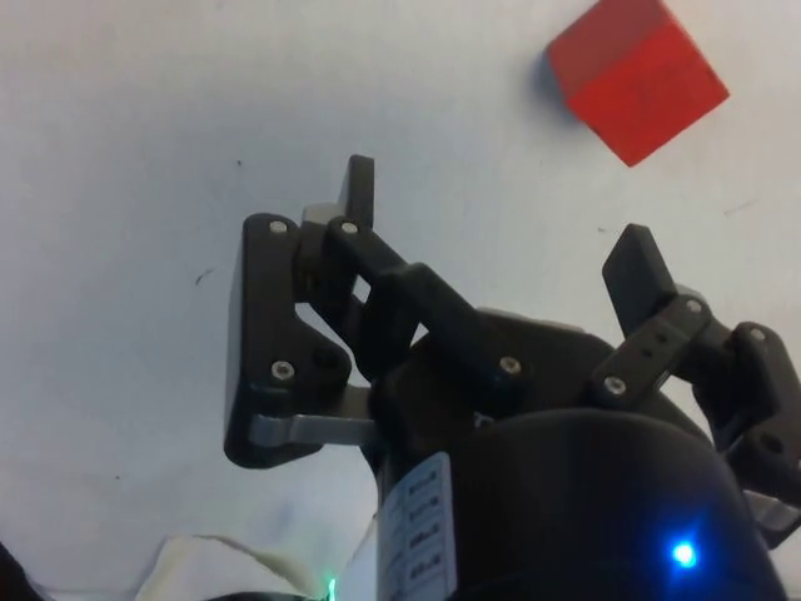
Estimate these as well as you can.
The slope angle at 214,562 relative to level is 24°.
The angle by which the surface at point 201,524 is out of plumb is 87°.
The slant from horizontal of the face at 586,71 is 90°.
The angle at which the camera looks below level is 47°.
